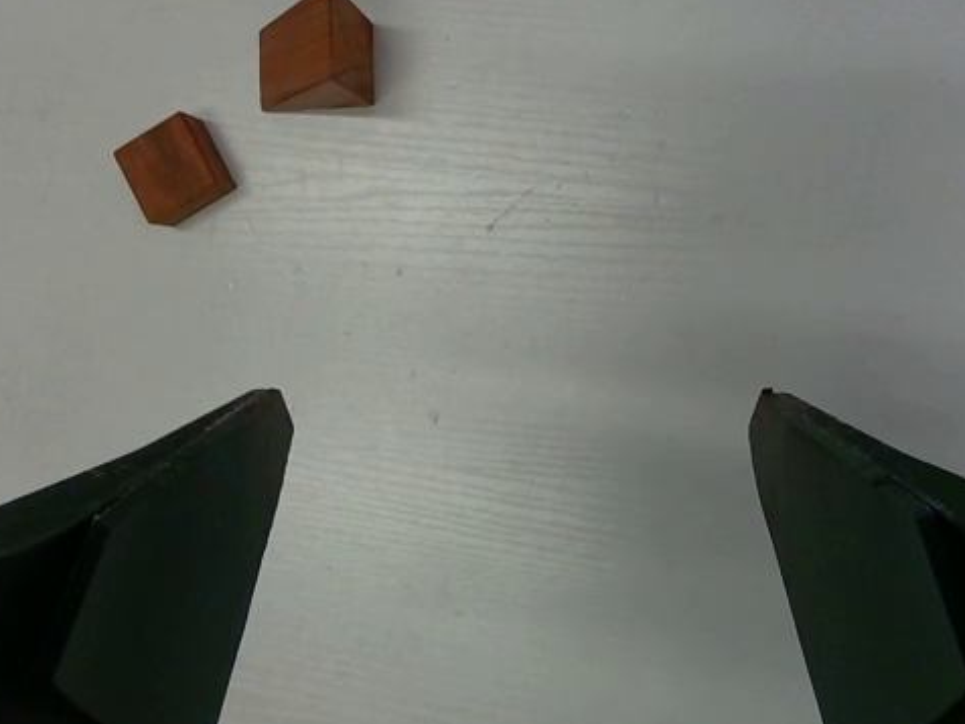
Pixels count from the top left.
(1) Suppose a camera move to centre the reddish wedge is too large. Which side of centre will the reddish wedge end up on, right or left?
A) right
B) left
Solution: A)
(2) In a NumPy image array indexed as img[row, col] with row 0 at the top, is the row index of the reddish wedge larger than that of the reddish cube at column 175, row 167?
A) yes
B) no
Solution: B)
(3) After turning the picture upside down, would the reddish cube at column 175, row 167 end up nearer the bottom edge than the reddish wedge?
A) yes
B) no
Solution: B)
